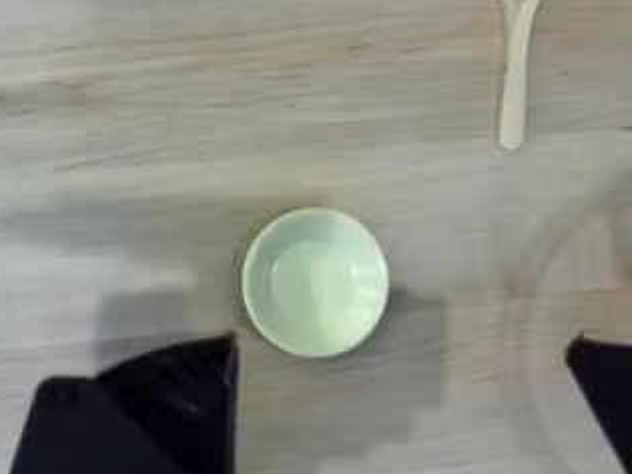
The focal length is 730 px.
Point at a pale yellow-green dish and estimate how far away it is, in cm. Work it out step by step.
Location: (316, 272)
Endpoints: (314, 207), (314, 356)
Span in the image = 356 - 207 = 149 px
Actual span ~ 8.0 cm
Distance = focal length * actual span / span in the image = 730 * 8.0 / 149 = 39.2 cm
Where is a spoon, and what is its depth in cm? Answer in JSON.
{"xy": [520, 7], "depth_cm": 41.1}
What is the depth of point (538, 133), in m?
0.42
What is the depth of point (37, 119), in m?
0.38
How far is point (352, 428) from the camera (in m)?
0.41
